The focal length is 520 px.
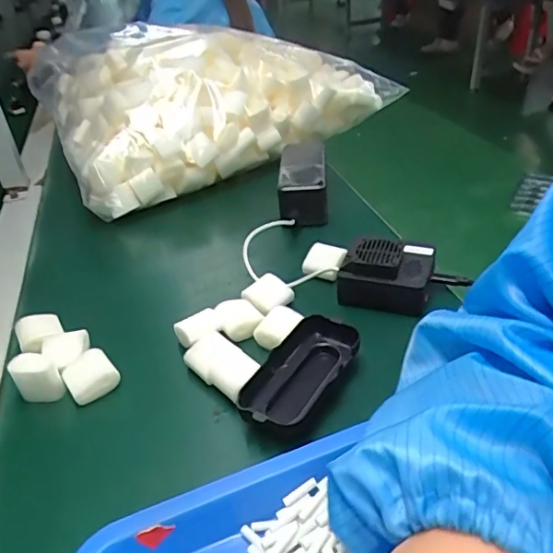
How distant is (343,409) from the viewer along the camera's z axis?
1.271ft

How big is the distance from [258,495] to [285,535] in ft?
0.087

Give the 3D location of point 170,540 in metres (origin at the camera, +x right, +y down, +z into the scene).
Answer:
(-0.060, 0.148, 0.294)

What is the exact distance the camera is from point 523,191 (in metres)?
2.168

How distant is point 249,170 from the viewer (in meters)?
0.724

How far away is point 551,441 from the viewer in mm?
214

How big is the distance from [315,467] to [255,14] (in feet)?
3.956

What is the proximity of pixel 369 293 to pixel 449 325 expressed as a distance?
0.461 feet

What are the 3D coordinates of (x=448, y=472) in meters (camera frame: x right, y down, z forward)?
(0.067, 0.076, 0.204)

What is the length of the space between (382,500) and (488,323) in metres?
0.125

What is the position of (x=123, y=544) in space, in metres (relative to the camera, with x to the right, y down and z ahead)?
(-0.084, 0.146, 0.285)

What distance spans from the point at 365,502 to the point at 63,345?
30.0 centimetres

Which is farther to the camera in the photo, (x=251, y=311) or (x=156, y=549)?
(x=251, y=311)

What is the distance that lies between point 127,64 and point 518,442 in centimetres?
70.6

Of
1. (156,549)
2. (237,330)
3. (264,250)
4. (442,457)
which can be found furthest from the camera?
(264,250)

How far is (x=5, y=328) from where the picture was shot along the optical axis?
52.4cm

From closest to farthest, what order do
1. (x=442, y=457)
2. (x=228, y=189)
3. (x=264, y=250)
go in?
1. (x=442, y=457)
2. (x=264, y=250)
3. (x=228, y=189)

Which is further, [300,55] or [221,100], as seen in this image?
[300,55]

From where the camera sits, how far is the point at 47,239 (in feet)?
2.050

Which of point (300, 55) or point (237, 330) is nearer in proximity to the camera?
point (237, 330)

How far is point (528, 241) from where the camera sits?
0.297m

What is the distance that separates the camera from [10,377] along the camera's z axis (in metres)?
0.404

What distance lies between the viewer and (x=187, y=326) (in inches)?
17.24
